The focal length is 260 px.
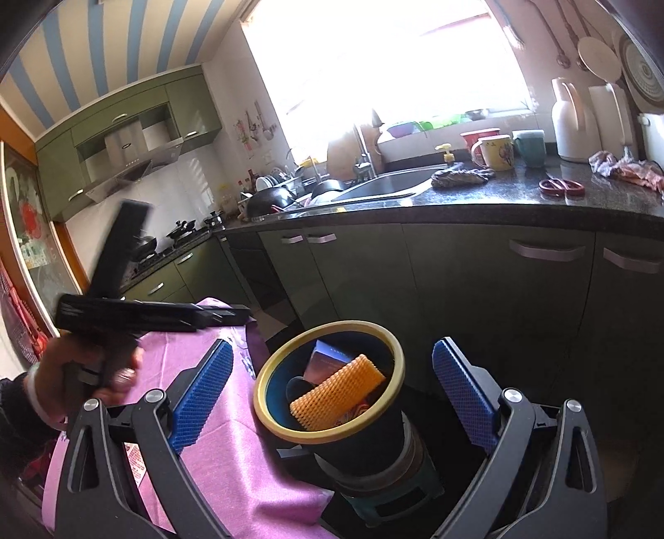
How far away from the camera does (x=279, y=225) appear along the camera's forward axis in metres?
0.968

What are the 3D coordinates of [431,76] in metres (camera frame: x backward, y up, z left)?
(-0.753, 0.811, -0.423)

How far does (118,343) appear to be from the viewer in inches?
5.57

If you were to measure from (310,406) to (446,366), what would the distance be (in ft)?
0.968

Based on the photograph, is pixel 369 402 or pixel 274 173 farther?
pixel 274 173

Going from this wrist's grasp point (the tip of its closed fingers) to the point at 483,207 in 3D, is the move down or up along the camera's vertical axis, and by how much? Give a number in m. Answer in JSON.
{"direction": "up", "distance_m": 0.151}

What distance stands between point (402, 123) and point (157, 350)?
1.202m

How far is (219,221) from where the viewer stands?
6.661 feet

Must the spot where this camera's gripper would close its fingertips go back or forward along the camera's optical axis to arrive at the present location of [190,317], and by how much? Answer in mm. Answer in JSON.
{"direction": "forward", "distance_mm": 34}

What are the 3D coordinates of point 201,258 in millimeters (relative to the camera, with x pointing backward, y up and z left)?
(-1813, 122, 991)

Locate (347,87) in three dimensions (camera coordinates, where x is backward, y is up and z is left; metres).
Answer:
(-1.067, 0.964, -0.100)

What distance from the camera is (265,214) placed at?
122.0cm

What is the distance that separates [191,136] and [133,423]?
2.360 m

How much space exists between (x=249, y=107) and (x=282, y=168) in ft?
2.020

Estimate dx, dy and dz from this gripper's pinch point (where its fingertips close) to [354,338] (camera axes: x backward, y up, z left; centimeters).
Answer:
(-31.3, -7.7, -4.5)

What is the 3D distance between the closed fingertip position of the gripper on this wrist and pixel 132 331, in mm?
144

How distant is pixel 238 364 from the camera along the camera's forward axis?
1.379 ft

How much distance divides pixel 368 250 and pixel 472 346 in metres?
0.372

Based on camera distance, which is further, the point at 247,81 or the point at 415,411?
the point at 247,81

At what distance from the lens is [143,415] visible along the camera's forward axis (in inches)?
2.16

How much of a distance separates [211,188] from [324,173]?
1496mm

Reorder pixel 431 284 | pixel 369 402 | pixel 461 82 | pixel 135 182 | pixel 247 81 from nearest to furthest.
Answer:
pixel 369 402, pixel 431 284, pixel 461 82, pixel 247 81, pixel 135 182

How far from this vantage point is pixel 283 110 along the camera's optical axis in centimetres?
145.9

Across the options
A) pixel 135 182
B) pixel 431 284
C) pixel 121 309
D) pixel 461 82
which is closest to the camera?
pixel 121 309

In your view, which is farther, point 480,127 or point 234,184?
point 234,184

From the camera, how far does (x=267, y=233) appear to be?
1095 millimetres

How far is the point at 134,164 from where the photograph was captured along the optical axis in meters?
1.437
